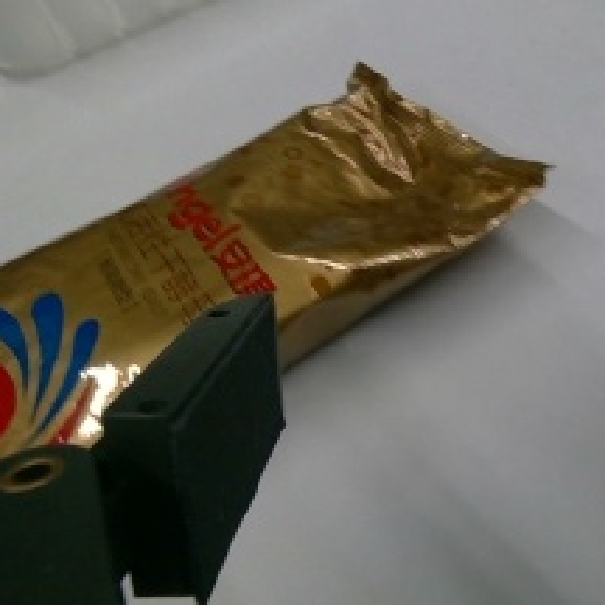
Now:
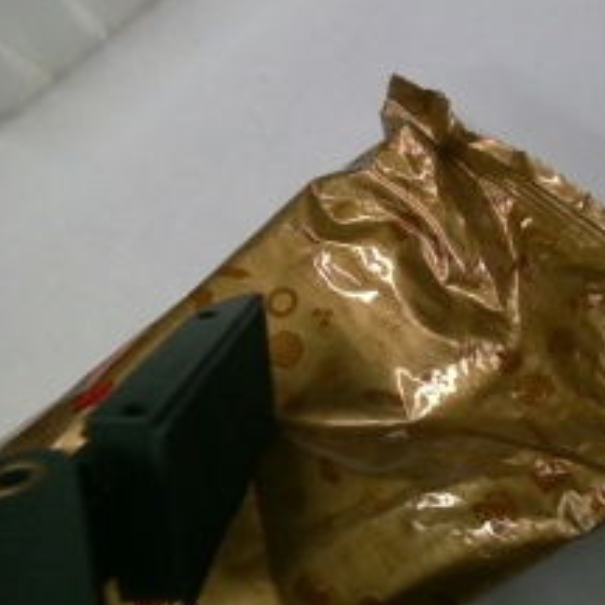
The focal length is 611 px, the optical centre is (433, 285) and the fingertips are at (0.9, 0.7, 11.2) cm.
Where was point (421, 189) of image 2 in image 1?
[372, 117]
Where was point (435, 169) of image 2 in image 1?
[379, 111]
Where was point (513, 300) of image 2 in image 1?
[418, 178]
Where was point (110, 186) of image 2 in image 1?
[132, 124]
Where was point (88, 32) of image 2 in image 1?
[113, 30]
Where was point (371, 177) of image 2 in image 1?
[344, 108]
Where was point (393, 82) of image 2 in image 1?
[358, 66]
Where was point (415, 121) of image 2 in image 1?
[369, 86]
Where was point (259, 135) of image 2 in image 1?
[249, 104]
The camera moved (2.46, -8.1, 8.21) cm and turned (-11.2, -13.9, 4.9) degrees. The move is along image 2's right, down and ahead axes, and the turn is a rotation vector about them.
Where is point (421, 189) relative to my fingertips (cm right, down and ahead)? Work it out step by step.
Match in image 1: (372, 117)
Lens distortion: small
Corrected for the turn = (372, 117) rotated by (11.2, 13.9, -4.9) degrees = (502, -22)
Shift in y = -22 - 189 = -211 px
Pixels from centre = -22 - 285 = -307 px
Depth = (focal length · move down - pixels from centre · move ahead) / shift = (611 · (-8.1) - (-307) · 8.21) / (-211) = (-4949.1 - (-2520.47)) / (-211) = -2428.63 / (-211) = 11.5 cm
Right of the camera = (x - centre x) · depth / focal length = (421 - 433) · 11.5 / 611 = -0.2 cm
Down from the camera = (y - centre y) · depth / focal length = (189 - 285) · 11.5 / 611 = -1.8 cm
Offset = (right, down, depth) - fingertips = (-0.2, -1.8, 11.5) - (0.9, 0.7, 11.2) = (-1.1, -2.5, 0.3) cm
Between the fingers? no
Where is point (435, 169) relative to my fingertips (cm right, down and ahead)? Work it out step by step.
Match in image 1: (379, 111)
Lens distortion: small
Corrected for the turn = (379, 111) rotated by (11.2, 13.9, -4.9) degrees = (509, -30)
Shift in y = -30 - 169 = -199 px
Pixels from centre = -30 - 285 = -315 px
Depth = (focal length · move down - pixels from centre · move ahead) / shift = (611 · (-8.1) - (-315) · 8.21) / (-199) = (-4949.1 - (-2586.15)) / (-199) = -2362.95 / (-199) = 11.9 cm
Right of the camera = (x - centre x) · depth / focal length = (435 - 433) · 11.9 / 611 = 0.0 cm
Down from the camera = (y - centre y) · depth / focal length = (169 - 285) · 11.9 / 611 = -2.3 cm
Offset = (right, down, depth) - fingertips = (0.0, -2.3, 11.9) - (0.9, 0.7, 11.2) = (-0.9, -3.0, 0.7) cm
Between the fingers? no
